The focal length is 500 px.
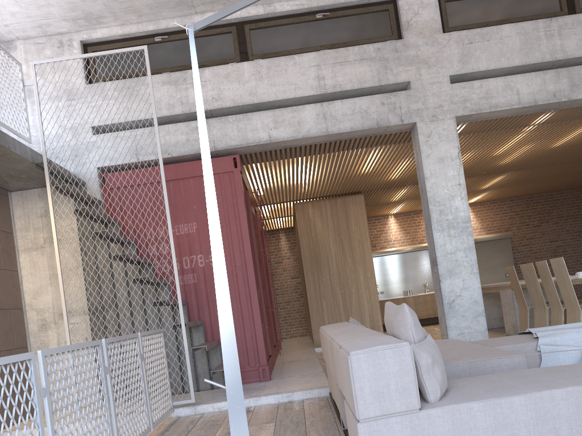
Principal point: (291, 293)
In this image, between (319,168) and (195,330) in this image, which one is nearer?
(195,330)

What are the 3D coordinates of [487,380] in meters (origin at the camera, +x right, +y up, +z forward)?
(1.17, -0.52, 2.97)

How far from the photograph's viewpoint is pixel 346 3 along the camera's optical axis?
6.72m

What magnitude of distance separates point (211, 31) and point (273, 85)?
1.15m

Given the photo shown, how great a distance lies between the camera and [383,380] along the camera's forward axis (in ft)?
8.36

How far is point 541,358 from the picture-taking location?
4.44 m

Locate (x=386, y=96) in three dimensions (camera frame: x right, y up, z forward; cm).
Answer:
(127, 262, 666)

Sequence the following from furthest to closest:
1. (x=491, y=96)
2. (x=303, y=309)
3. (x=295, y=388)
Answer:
(x=303, y=309)
(x=491, y=96)
(x=295, y=388)

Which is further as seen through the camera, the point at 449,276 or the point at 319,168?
the point at 319,168

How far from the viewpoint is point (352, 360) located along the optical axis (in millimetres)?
2557

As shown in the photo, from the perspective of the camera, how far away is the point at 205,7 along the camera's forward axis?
6.58 metres

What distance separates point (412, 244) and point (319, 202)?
494cm

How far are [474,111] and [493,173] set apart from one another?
4.50 metres

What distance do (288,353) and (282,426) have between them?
5670mm

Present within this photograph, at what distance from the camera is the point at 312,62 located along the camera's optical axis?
6681mm

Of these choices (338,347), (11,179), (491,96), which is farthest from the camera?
(491,96)

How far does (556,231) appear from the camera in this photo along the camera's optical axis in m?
14.5

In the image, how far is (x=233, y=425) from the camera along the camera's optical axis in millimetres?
2767

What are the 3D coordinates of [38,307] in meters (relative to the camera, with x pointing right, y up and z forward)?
(-3.36, -0.19, 6.63)

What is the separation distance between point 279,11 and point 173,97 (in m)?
1.84

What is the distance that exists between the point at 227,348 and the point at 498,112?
5.74 metres

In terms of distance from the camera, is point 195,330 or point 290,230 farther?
point 290,230

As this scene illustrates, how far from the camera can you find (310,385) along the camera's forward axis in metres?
5.85
